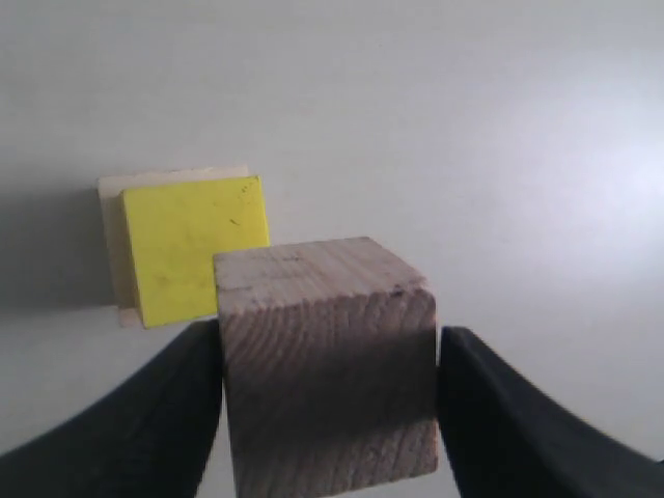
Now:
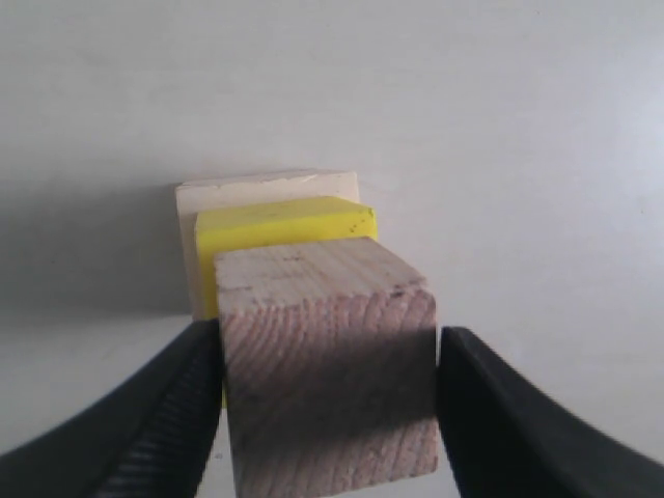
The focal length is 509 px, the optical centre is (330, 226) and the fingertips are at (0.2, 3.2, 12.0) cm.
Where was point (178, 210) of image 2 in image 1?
[101, 203]
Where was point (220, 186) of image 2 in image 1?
[135, 175]
